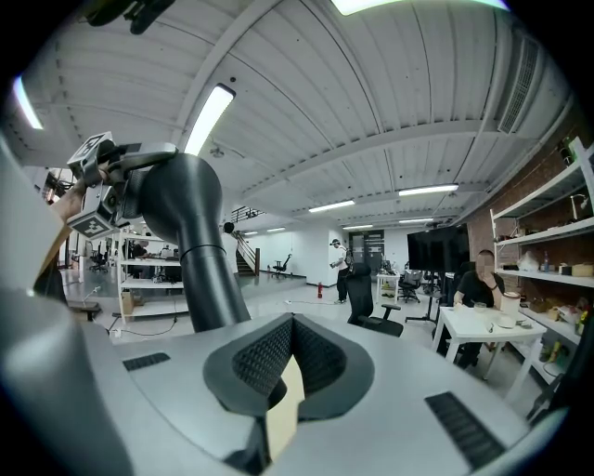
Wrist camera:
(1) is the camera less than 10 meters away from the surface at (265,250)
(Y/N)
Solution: Y.
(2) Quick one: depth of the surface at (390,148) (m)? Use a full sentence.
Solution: The surface at (390,148) sits 1.78 meters from the camera.
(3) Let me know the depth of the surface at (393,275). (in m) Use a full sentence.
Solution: In this image, the depth of the surface at (393,275) is roughly 3.42 meters.
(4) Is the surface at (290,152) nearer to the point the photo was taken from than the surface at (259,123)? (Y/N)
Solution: N.
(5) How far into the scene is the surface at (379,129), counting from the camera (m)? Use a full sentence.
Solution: The estimated depth of the surface at (379,129) from the camera is 1.47 meters.
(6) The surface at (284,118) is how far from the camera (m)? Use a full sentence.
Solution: The camera sees the surface at (284,118) at a depth of 1.48 meters.
